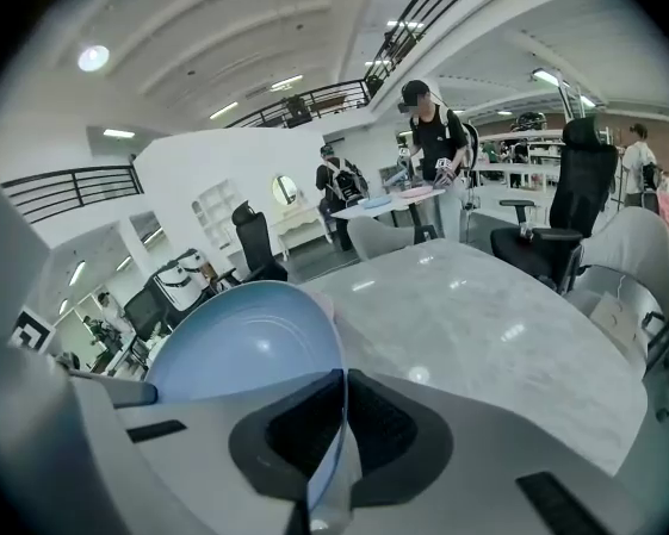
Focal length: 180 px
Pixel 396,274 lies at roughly 0.45 meters from the camera.
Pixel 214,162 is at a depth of 2.93 meters.
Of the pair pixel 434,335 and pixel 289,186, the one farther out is pixel 289,186.
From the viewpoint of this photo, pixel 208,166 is 2.92 meters away.
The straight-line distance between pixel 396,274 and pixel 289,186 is 3.49 meters.
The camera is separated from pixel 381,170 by 5.68 meters.
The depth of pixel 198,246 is 3.29 meters.
